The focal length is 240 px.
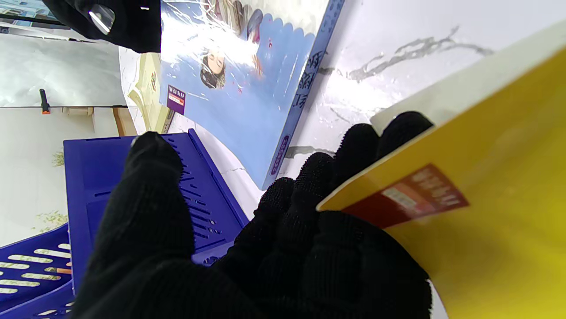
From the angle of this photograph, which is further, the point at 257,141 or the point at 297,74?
the point at 257,141

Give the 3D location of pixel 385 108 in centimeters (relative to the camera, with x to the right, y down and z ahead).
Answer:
(4.8, -2.5, 10.2)

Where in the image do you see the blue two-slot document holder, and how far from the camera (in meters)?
[88, 171], 0.215 meters

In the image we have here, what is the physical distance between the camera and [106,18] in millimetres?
181

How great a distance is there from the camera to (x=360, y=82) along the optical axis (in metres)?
0.110

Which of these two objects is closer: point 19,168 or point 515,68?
point 515,68

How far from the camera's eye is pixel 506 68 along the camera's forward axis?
71 millimetres

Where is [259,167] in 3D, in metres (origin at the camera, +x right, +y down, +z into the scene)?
(-0.010, 0.000, 0.170)

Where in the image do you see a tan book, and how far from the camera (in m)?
(150, 89), 0.410 m

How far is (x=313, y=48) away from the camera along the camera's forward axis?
0.391 ft

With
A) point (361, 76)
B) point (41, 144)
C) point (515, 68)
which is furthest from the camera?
point (41, 144)

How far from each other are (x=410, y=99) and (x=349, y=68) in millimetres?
33

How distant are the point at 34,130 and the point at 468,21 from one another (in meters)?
1.138

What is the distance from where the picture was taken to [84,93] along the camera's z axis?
1.787 meters

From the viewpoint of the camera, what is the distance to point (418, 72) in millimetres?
90

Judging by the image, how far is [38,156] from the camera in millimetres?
742

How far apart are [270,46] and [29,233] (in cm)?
78.9

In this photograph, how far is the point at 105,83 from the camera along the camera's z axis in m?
1.959

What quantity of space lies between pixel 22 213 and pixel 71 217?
665mm

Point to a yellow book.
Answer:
(495, 212)
